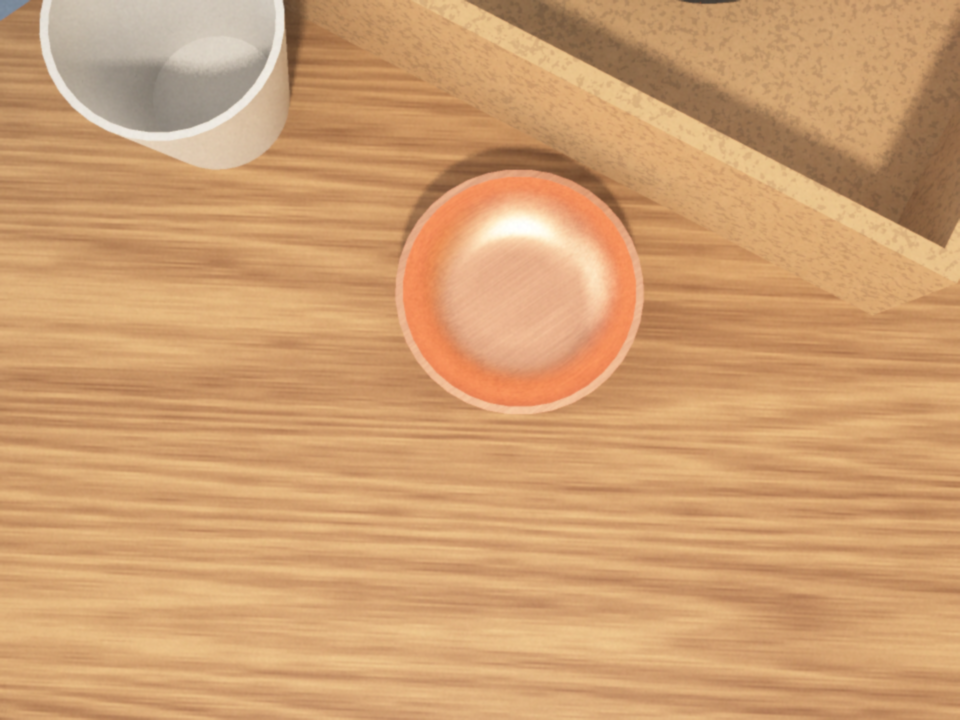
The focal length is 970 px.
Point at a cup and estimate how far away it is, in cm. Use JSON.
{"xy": [174, 72], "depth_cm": 42.6}
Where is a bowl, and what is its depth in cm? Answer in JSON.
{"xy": [519, 291], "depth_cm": 41.5}
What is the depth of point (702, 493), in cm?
41.0
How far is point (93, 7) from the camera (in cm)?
37.5
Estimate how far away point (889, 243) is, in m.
0.345
